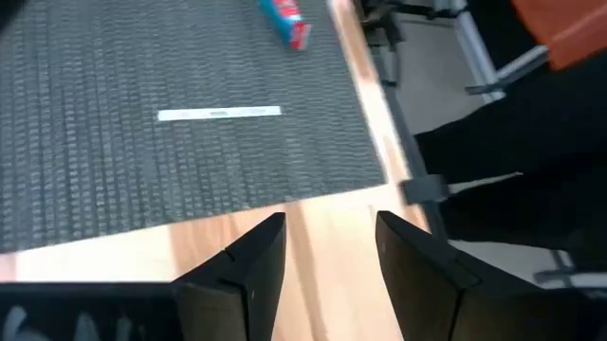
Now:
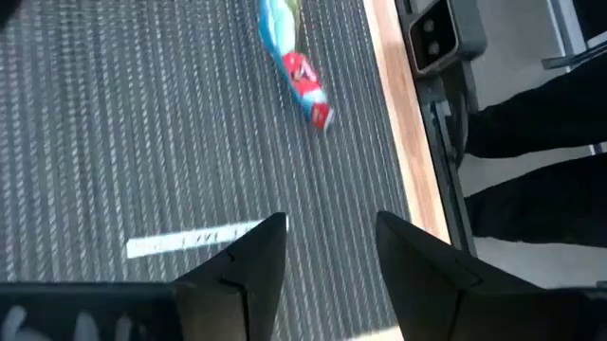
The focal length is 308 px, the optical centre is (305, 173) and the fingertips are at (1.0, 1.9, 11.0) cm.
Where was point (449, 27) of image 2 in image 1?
out of view
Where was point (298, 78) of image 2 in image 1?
[281, 7]
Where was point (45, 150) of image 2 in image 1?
[97, 43]
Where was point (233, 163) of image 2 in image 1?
[238, 67]
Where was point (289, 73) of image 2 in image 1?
[274, 4]
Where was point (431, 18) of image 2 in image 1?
out of view
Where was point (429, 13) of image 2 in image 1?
out of view
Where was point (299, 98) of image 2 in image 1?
[283, 22]
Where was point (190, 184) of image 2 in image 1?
[205, 77]
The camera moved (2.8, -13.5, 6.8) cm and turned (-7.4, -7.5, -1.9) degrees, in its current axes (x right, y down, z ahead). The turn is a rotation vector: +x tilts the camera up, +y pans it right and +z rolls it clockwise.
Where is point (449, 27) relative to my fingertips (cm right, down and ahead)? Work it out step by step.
Same point in image 1: out of view, so can't triangulate
Depth by eye ≈ 22.4 cm
Right of the camera = (x - centre x) * depth / focal length = (449 - 305) * 22.4 / 308 = 10.5 cm
Down from the camera = (y - centre y) * depth / focal length = (27 - 173) * 22.4 / 308 = -10.6 cm
From the fingertips = (right, down, depth) - fingertips = (10.5, -10.6, 22.4) - (1.0, 1.9, 11.0) = (9.5, -12.5, 11.4) cm
Is that point where the fingertips would close? no
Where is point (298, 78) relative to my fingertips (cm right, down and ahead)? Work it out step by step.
Same point in image 1: (281, 7)
Lens distortion: small
Without the rotation = (281, 7) rotated by (7.4, 7.5, 1.9) degrees = (328, -49)
Shift in y = -49 - 78 = -127 px
Pixels from centre = -49 - 173 = -222 px
Depth = (focal length * move down - pixels from centre * move ahead) / shift = (308 * (-13.5) - (-222) * 6.8) / (-127) = (-4158 - (-1509.6)) / (-127) = -2648.4 / (-127) = 20.9 cm
Right of the camera = (x - centre x) * depth / focal length = (298 - 305) * 20.9 / 308 = -0.5 cm
Down from the camera = (y - centre y) * depth / focal length = (78 - 173) * 20.9 / 308 = -6.4 cm
From the fingertips = (right, down, depth) - fingertips = (-0.5, -6.4, 20.9) - (1.0, 1.9, 11.0) = (-1.5, -8.3, 9.9) cm
Is that point where the fingertips would close? no
